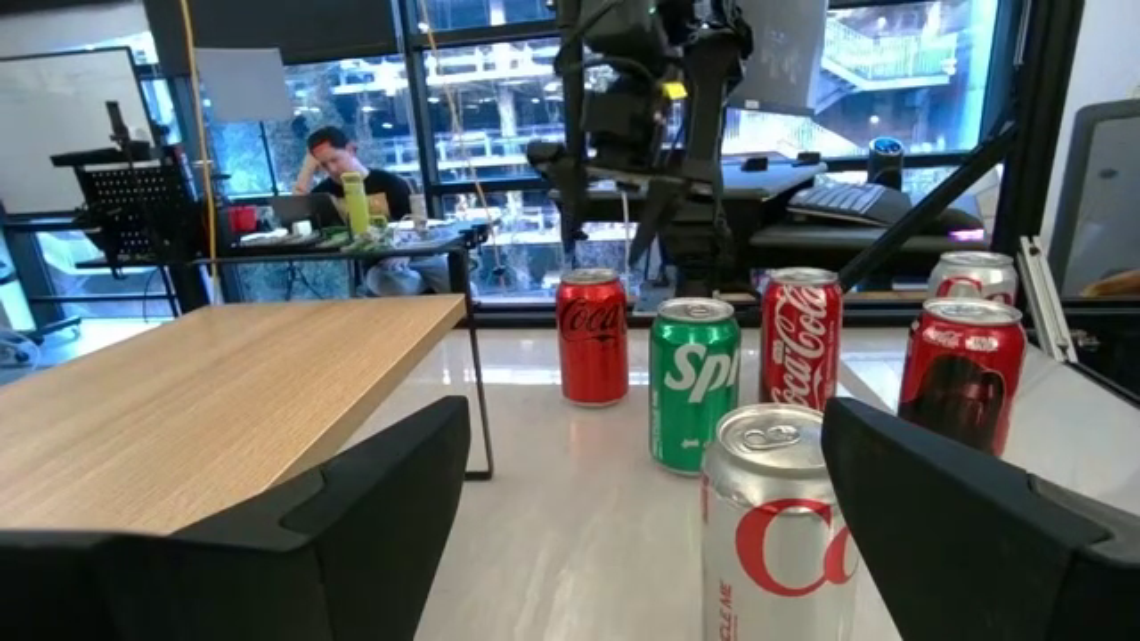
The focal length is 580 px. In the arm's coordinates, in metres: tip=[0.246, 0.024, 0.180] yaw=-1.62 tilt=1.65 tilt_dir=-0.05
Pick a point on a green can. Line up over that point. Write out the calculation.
Green can: at (695, 340)
Where the gripper would land: below the image
Error right in the image: about 0.066 m
Error up in the image: about 0.270 m
Image right, in the arm's axes = (cos(yaw), sin(yaw)) = (cos(-1.62), sin(-1.62)) = (-0.049, -0.999)
Image up, in the arm's axes = (-sin(yaw), cos(yaw)) = (0.999, -0.049)
Move = error right * image right + error up * image up = 0.066 * (-0.049, -0.999) + 0.270 * (0.999, -0.049) = (0.266, -0.079) m
Target = tip + move = (0.246, 0.024) + (0.266, -0.079) = (0.512, -0.055) m
Distance to move = sqrt(0.266^2 + (-0.079)^2) = 0.277 m
Lined up before moving (within 0.02 m)? 0.277 >= 0.02, so no
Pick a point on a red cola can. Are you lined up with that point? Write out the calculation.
Red cola can: at (968, 337)
Where the gripper would land: below the image
Error right in the image: about 0.226 m
Error up in the image: about 0.236 m
Image right, in the arm's axes = (cos(yaw), sin(yaw)) = (cos(-1.62), sin(-1.62)) = (-0.049, -0.999)
Image up, in the arm's axes = (-sin(yaw), cos(yaw)) = (0.999, -0.049)
Move = error right * image right + error up * image up = 0.226 * (-0.049, -0.999) + 0.236 * (0.999, -0.049) = (0.225, -0.237) m
Target = tip + move = (0.246, 0.024) + (0.225, -0.237) = (0.471, -0.213) m
Distance to move = sqrt(0.225^2 + (-0.237)^2) = 0.327 m
Lined up (within 0.02 m)? 0.327 >= 0.02, so no
